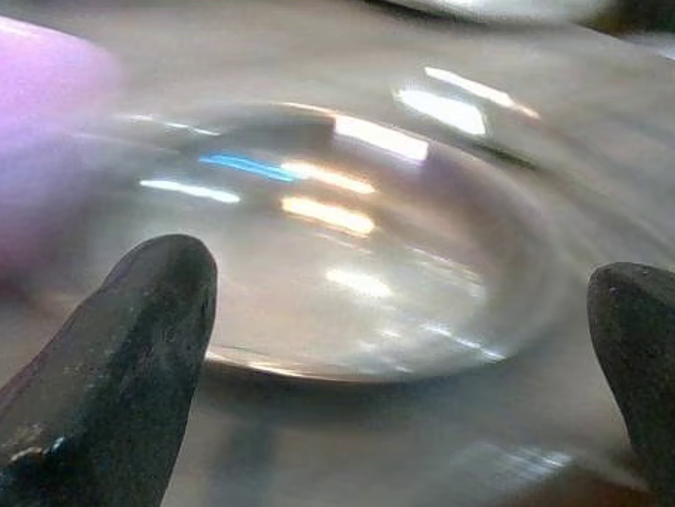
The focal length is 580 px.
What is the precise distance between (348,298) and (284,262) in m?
0.03

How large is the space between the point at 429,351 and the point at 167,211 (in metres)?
0.10

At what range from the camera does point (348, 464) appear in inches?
5.74

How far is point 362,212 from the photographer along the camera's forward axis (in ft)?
0.76

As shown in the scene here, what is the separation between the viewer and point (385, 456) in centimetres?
14.9

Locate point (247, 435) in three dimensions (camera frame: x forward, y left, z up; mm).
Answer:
(150, 23, -46)

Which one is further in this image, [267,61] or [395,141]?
[267,61]

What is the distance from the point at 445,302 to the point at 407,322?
0.02 metres

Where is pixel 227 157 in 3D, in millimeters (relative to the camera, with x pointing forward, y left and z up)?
(229, 43, 38)

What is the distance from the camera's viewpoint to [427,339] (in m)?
0.18

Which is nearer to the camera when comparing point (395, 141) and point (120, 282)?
point (120, 282)

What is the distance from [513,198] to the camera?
241 millimetres

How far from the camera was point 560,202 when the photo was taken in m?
0.27

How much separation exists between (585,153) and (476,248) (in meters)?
0.16

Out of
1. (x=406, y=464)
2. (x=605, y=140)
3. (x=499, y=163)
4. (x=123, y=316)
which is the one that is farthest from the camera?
(x=605, y=140)

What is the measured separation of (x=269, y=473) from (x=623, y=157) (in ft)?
0.93

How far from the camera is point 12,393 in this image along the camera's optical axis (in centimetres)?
6.3

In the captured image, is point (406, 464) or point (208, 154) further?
point (208, 154)

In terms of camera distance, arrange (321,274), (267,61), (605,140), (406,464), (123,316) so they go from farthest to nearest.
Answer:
(267,61)
(605,140)
(321,274)
(406,464)
(123,316)

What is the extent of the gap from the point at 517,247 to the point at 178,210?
127 mm

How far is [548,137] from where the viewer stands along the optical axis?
34.1 centimetres

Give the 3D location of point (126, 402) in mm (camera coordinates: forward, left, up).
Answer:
(66, 24, -17)

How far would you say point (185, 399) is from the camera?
0.09m
